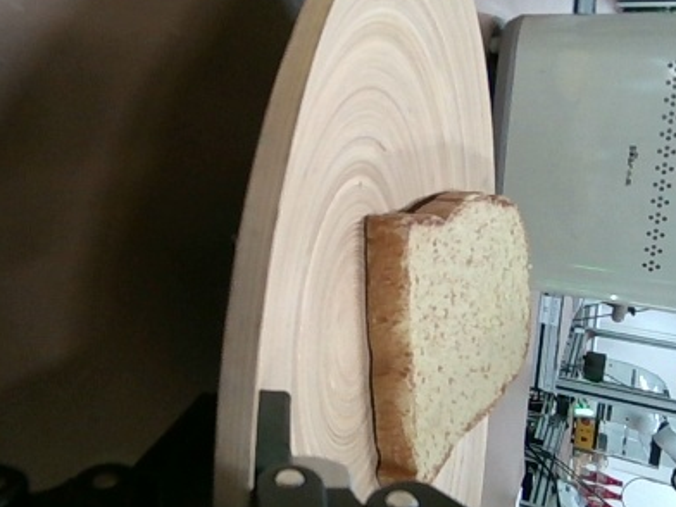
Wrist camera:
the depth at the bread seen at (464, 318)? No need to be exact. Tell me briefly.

About 266 millimetres.

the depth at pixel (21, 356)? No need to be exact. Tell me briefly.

About 143 millimetres.

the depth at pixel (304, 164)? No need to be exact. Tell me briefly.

About 172 millimetres.

